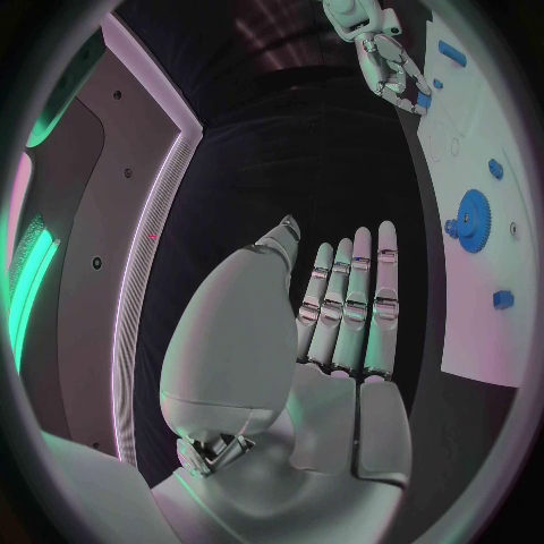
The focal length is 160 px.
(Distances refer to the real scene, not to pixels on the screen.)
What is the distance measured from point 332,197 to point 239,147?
0.73m

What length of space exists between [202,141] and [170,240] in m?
0.86

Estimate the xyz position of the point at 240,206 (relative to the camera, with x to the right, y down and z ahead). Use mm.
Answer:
(-186, -287, 801)

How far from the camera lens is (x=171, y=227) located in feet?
3.48

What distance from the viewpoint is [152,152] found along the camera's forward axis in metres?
1.01

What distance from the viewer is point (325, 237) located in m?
0.60

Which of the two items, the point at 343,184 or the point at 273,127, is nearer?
the point at 343,184

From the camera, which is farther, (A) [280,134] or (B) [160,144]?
(B) [160,144]

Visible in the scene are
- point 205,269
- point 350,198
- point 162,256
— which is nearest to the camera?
point 350,198

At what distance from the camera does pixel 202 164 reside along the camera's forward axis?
1.08m

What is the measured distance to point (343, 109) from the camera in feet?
2.28

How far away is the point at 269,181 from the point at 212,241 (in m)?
0.41

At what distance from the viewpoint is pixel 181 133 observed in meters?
1.20

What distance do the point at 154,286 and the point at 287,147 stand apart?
1245 mm

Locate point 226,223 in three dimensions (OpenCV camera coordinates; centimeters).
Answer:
(-27.2, -21.7, 81.8)

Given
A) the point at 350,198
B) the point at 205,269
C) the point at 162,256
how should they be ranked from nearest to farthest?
the point at 350,198 → the point at 205,269 → the point at 162,256

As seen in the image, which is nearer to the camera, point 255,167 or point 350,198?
point 350,198

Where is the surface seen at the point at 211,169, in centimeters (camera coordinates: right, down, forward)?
(-47.8, -62.0, 100.4)

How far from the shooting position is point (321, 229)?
61.7cm

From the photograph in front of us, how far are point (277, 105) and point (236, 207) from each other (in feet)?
2.47

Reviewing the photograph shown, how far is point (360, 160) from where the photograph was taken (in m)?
0.60

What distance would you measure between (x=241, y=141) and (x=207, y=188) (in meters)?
0.37

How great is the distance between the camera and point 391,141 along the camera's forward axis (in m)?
0.56
